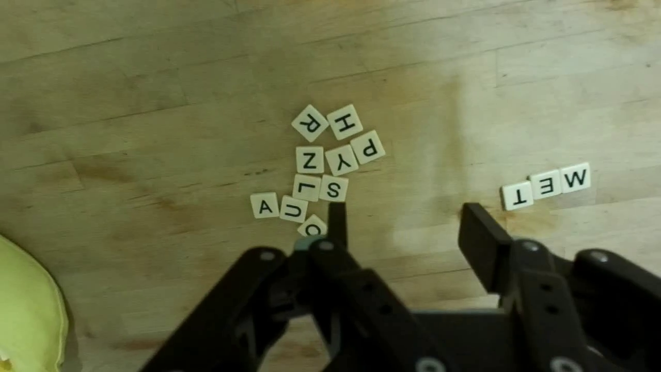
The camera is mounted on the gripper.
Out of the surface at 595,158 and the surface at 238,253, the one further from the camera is the surface at 238,253.
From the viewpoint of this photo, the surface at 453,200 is 272 millimetres away.
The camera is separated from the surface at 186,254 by 304 millimetres.
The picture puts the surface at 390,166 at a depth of 264 millimetres.
